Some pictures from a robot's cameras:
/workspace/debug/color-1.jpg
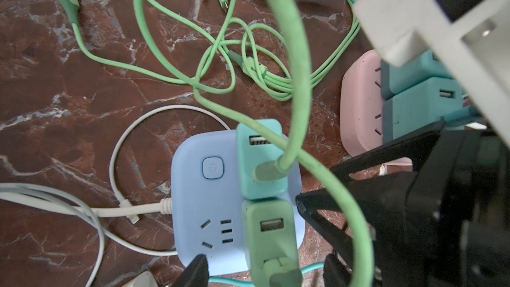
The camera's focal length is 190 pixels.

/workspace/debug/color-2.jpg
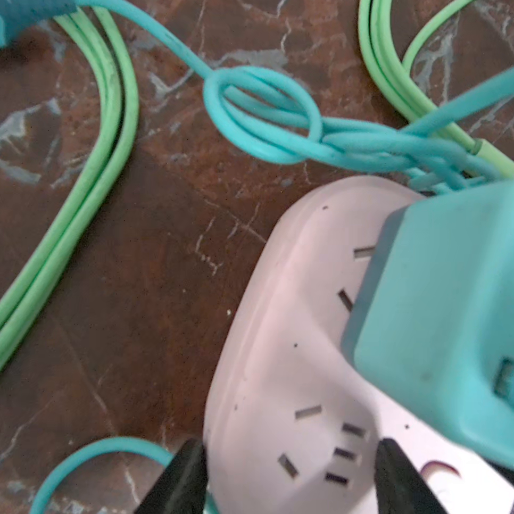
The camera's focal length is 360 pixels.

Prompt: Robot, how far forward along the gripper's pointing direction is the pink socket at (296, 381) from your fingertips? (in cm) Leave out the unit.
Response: 0.7

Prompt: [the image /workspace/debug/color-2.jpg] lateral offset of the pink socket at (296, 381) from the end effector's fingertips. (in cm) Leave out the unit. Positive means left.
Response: -0.2

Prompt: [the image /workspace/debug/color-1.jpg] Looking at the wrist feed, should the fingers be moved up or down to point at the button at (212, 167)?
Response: up

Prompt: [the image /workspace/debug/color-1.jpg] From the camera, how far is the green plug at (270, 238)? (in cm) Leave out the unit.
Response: 9.9

